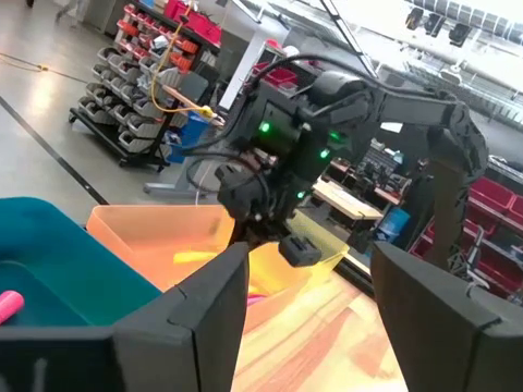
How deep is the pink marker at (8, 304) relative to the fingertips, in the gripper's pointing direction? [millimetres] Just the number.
126
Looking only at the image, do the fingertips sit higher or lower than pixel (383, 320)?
higher
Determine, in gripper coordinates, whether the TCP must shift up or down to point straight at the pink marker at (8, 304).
down
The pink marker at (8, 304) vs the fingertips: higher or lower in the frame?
lower
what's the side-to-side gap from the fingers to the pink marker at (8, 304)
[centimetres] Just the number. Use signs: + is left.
+21.9
